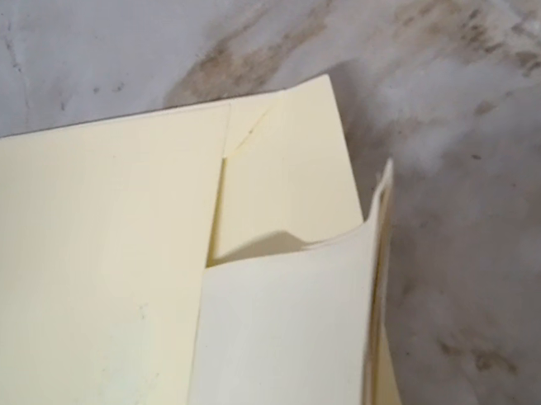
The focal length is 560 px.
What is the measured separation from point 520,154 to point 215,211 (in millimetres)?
75

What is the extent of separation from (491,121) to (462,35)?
0.065 feet

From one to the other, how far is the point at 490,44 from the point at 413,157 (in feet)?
0.092

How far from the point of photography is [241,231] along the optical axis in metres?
0.141

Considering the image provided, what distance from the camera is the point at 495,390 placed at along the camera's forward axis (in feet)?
0.344

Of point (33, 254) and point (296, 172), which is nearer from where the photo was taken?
point (296, 172)

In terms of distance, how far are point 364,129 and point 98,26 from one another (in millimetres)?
94

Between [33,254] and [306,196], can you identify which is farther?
[33,254]

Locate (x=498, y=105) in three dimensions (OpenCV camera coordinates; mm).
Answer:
(49, -19, 113)

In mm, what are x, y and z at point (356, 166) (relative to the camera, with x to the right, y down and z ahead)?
(21, -8, 128)

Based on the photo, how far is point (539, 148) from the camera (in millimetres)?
108

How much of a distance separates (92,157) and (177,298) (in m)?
0.050

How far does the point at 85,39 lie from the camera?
0.181 metres

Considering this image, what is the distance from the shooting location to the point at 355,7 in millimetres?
135

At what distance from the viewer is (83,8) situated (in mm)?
184

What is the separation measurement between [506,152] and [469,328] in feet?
0.116

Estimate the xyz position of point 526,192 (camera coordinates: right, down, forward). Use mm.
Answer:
(53, -2, 108)

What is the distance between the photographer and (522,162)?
4.29 inches

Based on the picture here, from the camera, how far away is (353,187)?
126 mm

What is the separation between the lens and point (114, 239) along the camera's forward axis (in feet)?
0.531
